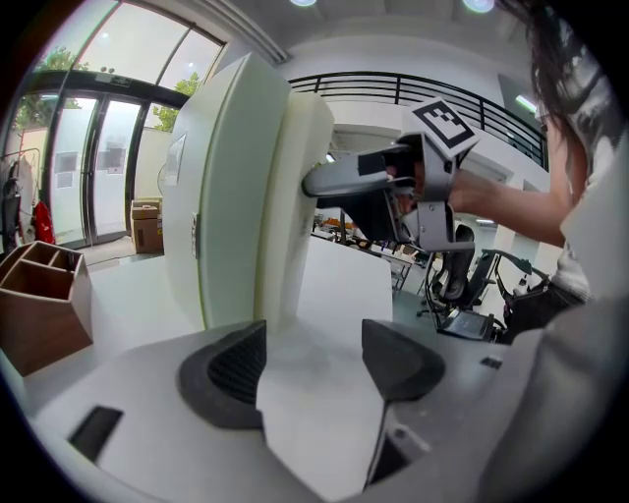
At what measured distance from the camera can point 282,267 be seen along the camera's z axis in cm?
16.3

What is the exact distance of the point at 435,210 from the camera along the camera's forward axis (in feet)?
0.372

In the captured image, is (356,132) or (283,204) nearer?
(283,204)

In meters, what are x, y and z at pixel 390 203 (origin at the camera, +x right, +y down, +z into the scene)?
(0.090, -0.053, 0.161)

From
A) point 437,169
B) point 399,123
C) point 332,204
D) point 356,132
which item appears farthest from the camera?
point 356,132

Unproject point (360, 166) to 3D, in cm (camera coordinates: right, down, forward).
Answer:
(3.9, -7.1, 11.5)

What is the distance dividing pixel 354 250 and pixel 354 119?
2.293 metres

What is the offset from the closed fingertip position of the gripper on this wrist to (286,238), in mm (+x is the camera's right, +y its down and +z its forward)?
(-38, -64, 43)

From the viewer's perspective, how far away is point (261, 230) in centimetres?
15.5

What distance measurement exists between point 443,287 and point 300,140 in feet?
6.267

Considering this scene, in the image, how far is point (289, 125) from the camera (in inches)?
4.69

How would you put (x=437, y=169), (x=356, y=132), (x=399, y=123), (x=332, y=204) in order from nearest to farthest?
(x=437, y=169)
(x=332, y=204)
(x=399, y=123)
(x=356, y=132)

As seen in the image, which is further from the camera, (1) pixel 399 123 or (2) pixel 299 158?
(1) pixel 399 123

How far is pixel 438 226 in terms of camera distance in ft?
0.376

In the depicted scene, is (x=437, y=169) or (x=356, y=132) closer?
(x=437, y=169)

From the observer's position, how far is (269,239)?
0.156 m

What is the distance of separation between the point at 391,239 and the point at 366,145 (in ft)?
12.148

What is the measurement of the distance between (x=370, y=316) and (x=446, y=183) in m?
0.281

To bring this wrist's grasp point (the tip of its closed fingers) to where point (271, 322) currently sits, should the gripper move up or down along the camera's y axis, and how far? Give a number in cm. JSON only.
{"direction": "down", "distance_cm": 5.1}

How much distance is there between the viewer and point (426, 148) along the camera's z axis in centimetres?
9.9

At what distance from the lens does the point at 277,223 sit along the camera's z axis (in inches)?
5.89

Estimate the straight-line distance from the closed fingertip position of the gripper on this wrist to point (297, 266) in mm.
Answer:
92

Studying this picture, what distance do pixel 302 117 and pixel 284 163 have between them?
51 mm

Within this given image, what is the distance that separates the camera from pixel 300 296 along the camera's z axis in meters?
0.317

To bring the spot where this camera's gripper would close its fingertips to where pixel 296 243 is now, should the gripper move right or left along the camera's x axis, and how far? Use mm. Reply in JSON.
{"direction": "left", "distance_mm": 29}

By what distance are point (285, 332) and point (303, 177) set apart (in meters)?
0.219

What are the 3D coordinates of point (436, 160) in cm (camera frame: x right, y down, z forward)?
(11.0, -7.9, 9.8)
